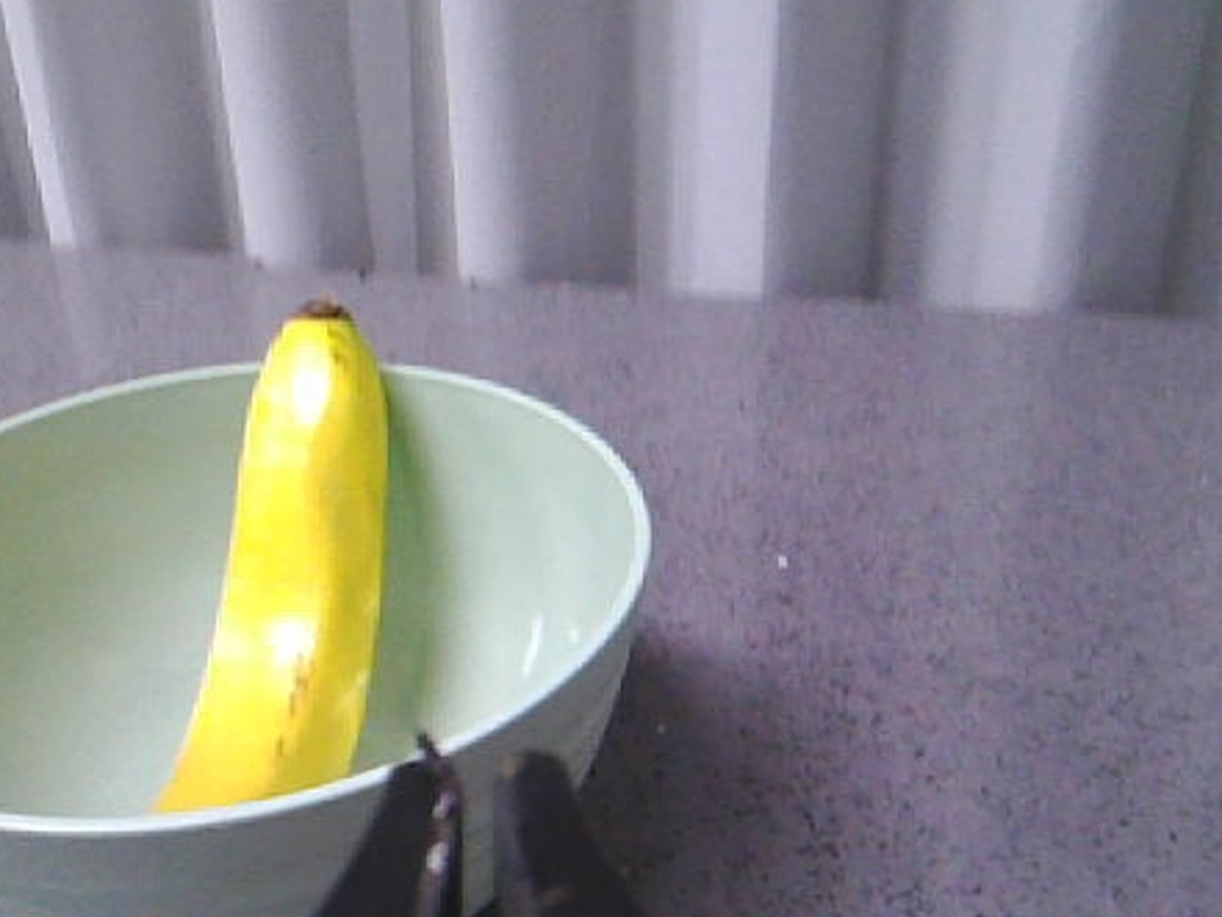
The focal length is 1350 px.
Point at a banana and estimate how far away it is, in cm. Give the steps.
Location: (292, 652)
Edge pixels: (228, 553), (379, 588)
Apparent size = sqrt((379 - 228)^2 + (588 - 553)^2) = 155 px
Physical size: about 4.1 cm
Distance from the camera = focal length * physical size / apparent size = 1350 * 4.1 / 155 = 35.7 cm
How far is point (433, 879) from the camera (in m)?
0.090
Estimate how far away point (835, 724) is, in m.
0.388
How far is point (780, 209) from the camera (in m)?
0.672
